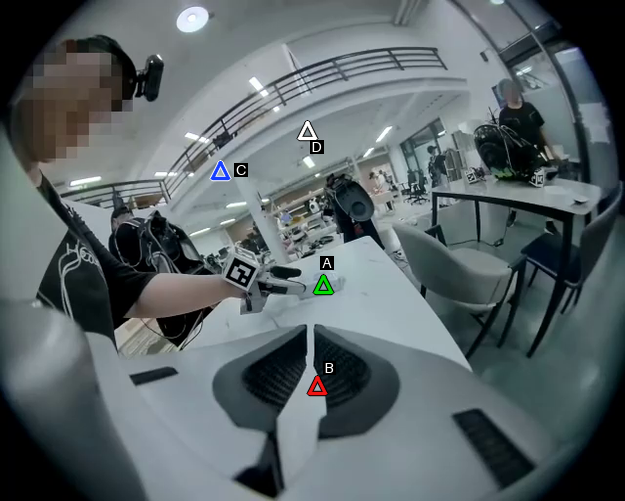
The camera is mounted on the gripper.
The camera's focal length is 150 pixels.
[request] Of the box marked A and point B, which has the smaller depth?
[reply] point B
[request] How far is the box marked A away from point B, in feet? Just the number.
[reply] 0.7
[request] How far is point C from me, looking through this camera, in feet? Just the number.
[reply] 8.2
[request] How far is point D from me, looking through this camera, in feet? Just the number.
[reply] 7.9
